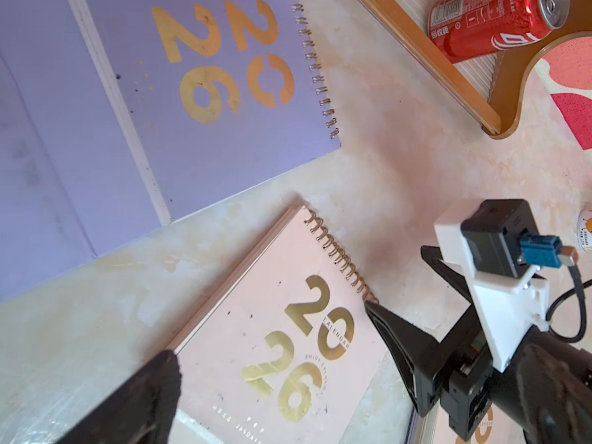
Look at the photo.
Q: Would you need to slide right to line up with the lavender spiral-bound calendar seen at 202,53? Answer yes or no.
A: no
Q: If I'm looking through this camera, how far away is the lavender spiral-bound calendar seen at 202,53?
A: 20.5 cm
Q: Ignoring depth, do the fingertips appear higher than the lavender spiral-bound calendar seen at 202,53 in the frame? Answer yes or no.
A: no
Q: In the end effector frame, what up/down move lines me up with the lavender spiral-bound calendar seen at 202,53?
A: up: 5.8 cm
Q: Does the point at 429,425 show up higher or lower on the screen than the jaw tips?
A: lower
